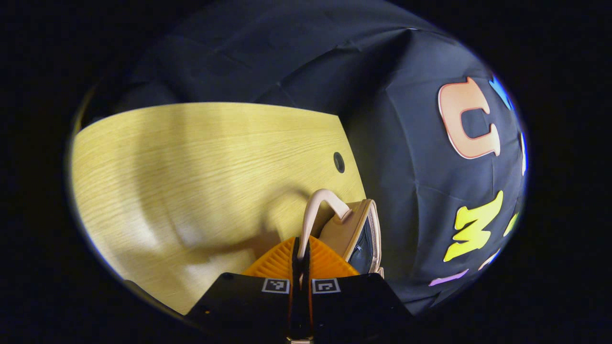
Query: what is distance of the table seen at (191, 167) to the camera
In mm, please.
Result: about 96 mm
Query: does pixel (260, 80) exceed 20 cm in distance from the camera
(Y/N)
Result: Y
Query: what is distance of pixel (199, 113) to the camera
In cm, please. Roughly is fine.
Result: about 10 cm
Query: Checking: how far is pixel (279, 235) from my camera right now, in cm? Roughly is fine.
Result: about 16 cm
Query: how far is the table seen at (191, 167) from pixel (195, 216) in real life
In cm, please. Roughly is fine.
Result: about 4 cm
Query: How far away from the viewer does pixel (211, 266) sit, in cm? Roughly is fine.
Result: about 8 cm
